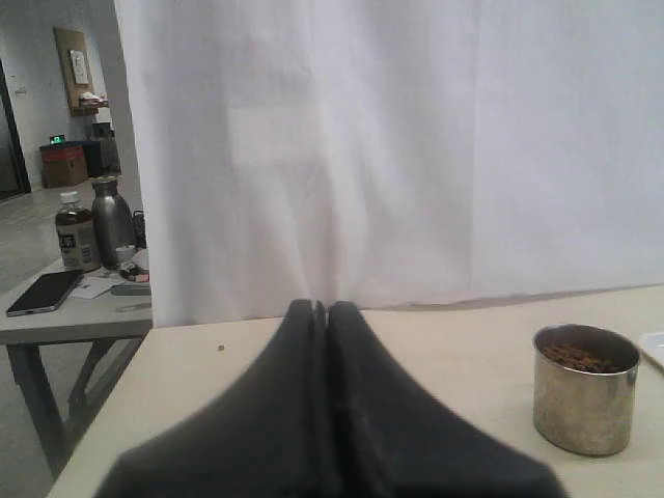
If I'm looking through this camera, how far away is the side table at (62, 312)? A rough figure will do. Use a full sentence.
Looking through the camera, the side table at (62, 312) is about 818 millimeters away.

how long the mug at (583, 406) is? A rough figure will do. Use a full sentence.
The longest measurement of the mug at (583, 406) is around 112 millimeters.

